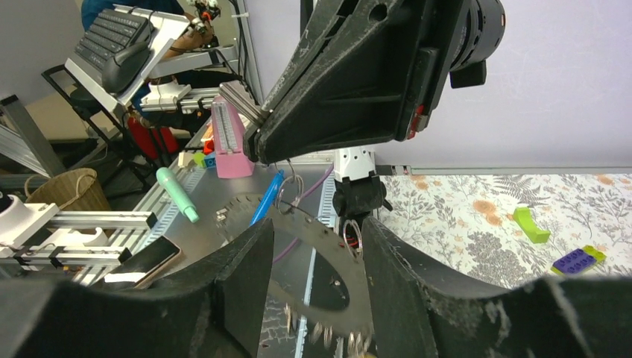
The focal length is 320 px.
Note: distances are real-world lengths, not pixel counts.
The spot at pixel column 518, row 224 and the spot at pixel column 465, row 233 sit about 11 centimeters from each other.
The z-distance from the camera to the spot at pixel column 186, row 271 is 8 centimeters.
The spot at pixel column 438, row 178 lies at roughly 78 centimeters from the camera.
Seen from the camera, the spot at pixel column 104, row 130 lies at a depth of 235 centimeters.
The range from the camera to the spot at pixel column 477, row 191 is 73 centimeters.
